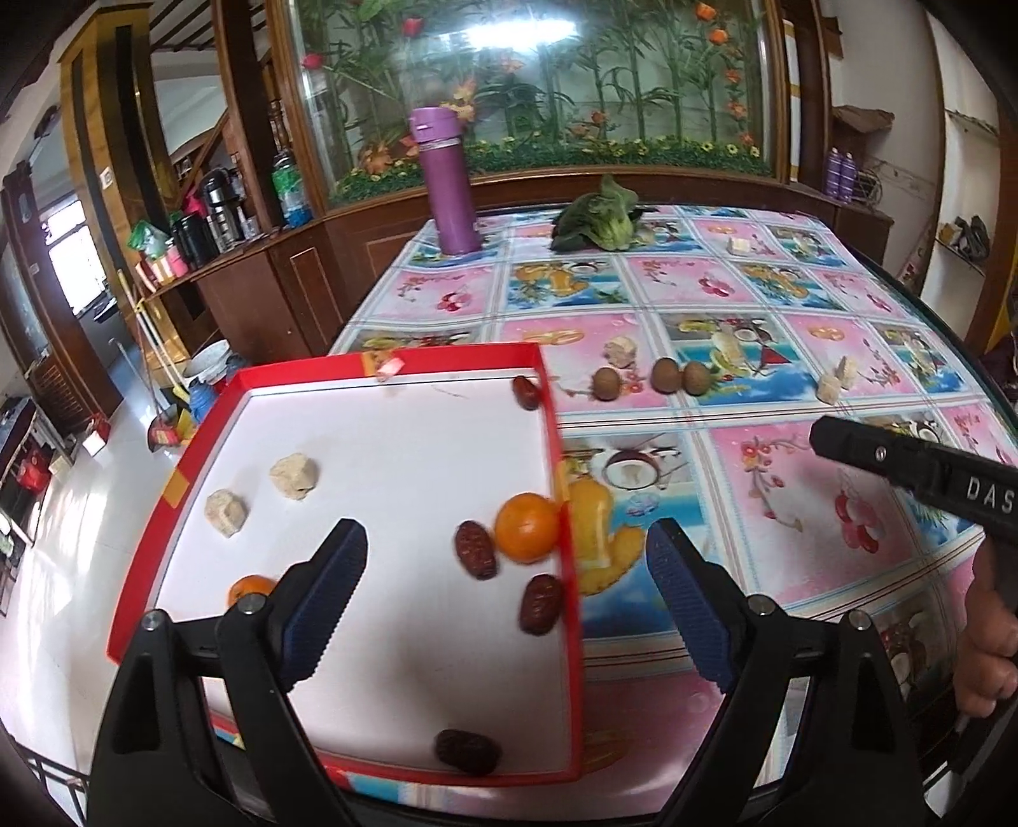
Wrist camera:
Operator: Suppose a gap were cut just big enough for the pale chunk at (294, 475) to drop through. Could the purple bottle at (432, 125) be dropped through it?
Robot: no
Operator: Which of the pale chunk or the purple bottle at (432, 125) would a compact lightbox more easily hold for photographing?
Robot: the pale chunk
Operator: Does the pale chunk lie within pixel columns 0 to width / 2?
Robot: yes
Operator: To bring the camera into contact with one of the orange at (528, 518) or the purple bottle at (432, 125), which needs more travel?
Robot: the purple bottle
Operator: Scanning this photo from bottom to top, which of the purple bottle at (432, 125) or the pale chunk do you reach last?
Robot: the purple bottle
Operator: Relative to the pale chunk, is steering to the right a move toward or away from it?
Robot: away from
